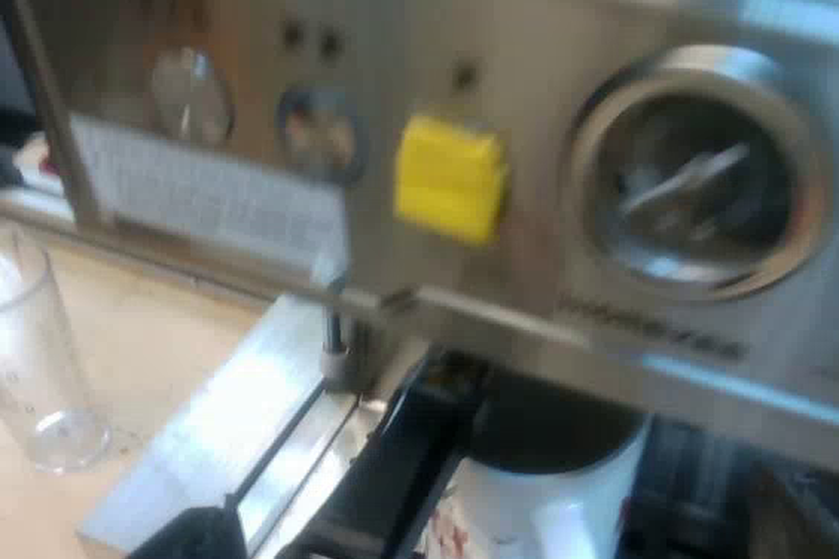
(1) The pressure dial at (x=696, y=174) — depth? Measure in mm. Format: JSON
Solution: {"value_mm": 151}
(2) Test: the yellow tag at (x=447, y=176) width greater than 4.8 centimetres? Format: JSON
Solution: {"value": false}
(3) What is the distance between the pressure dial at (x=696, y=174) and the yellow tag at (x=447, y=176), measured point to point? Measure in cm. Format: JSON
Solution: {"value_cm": 4.5}
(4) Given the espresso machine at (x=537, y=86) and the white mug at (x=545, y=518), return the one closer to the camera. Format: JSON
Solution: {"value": "espresso machine"}
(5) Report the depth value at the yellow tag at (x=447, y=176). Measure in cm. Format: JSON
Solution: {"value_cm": 16.5}
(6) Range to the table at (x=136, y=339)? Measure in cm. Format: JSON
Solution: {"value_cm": 51.9}
